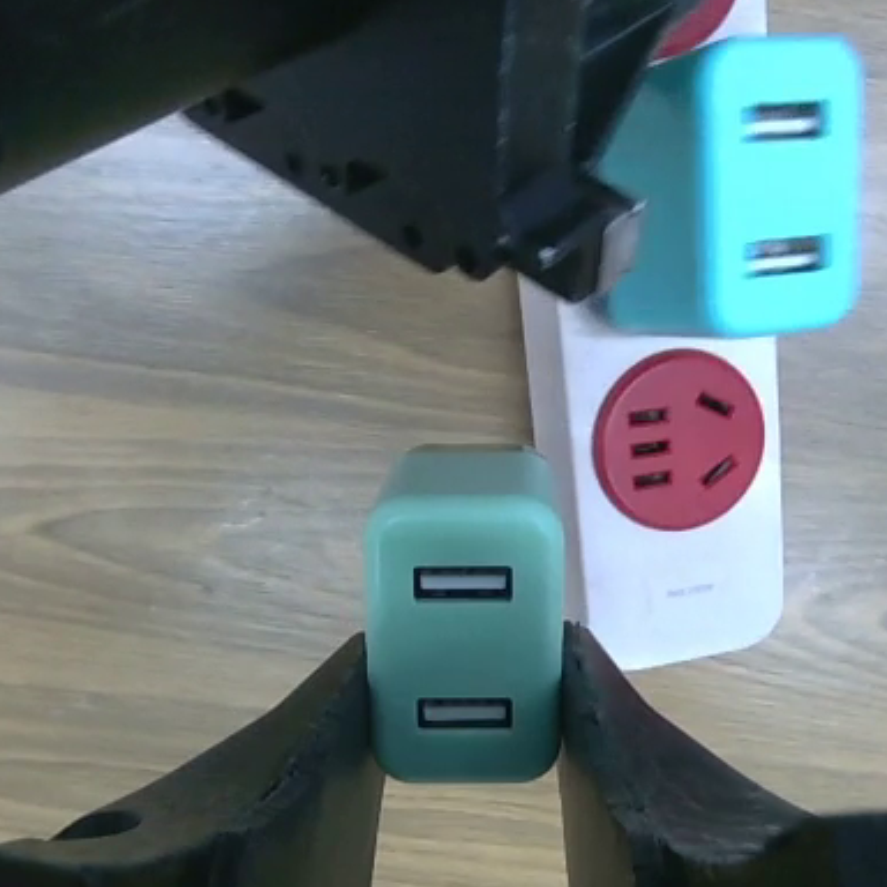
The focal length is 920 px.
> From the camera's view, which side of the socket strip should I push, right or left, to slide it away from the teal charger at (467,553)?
Left
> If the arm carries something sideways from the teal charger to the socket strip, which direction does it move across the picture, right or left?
Right
